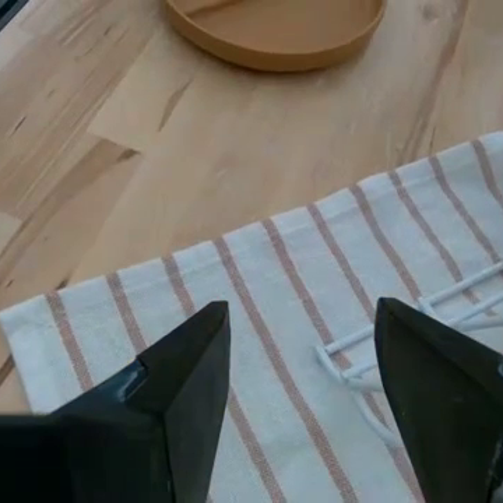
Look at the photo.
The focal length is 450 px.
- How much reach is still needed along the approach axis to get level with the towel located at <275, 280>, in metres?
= 0.144
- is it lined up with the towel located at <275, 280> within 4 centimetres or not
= No
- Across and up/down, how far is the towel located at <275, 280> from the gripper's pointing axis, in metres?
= left: 0.005, down: 0.052
